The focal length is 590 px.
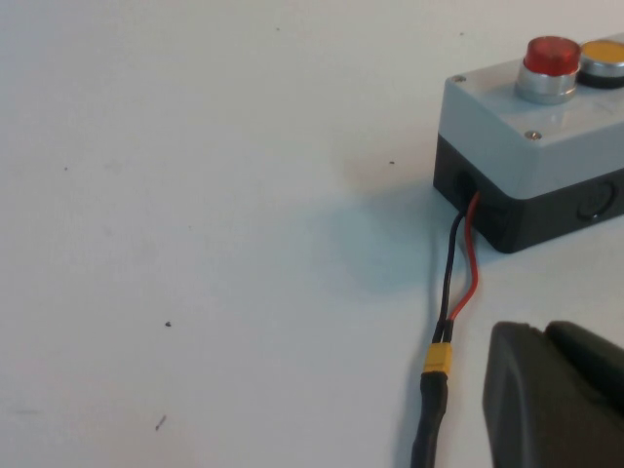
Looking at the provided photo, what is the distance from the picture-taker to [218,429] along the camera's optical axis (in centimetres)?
24.4

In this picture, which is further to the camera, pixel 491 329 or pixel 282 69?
pixel 282 69

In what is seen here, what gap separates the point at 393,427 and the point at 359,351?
0.130 ft

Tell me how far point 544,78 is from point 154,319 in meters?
0.22

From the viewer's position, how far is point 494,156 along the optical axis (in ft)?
0.94

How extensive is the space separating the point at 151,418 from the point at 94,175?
193 millimetres

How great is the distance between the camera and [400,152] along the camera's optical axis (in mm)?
382

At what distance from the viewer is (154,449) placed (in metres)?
0.24

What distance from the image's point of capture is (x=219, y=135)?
41.1cm

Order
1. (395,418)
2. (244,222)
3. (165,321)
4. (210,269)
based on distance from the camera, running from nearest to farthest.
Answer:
1. (395,418)
2. (165,321)
3. (210,269)
4. (244,222)

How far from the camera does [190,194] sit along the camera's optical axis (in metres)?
0.36

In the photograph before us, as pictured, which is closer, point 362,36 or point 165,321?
point 165,321

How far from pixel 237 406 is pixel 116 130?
251 mm

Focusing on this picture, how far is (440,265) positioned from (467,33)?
284 millimetres

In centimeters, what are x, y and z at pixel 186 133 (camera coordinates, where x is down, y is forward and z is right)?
(-7.6, 41.5, -8.3)

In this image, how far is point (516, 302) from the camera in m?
0.28

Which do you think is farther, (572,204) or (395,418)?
(572,204)

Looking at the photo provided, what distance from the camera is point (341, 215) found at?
1.112 ft

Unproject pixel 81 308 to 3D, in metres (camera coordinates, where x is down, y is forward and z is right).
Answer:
(0.034, 0.298, -0.112)

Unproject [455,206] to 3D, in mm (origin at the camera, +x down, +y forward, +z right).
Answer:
(-20, 336, 85)

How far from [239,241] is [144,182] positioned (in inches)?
3.45

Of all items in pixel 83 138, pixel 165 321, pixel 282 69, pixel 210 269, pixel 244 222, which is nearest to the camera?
pixel 165 321

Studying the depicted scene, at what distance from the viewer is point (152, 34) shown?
1.782 ft
